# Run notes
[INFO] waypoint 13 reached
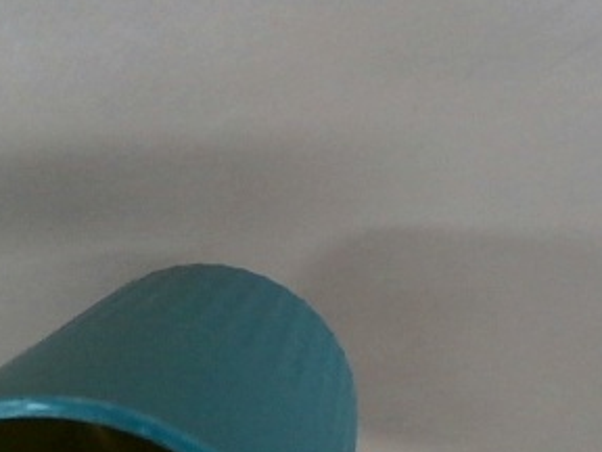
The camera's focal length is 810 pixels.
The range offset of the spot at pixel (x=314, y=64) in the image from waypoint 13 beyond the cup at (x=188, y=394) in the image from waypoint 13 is 13.5 cm.
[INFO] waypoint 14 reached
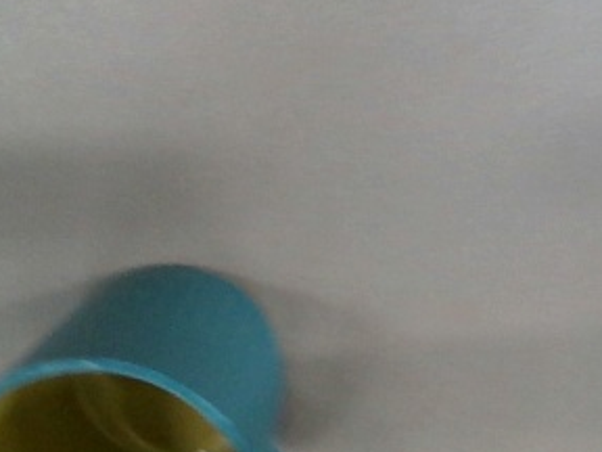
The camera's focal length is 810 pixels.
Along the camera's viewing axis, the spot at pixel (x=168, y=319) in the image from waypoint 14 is 24.6 cm out.
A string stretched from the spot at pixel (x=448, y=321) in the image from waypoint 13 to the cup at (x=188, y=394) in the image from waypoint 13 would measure 16.0 cm.
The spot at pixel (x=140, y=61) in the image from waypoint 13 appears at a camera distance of 27.7 cm.
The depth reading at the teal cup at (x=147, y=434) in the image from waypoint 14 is 30.3 cm.
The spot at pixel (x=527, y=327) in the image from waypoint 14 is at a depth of 28.6 cm.
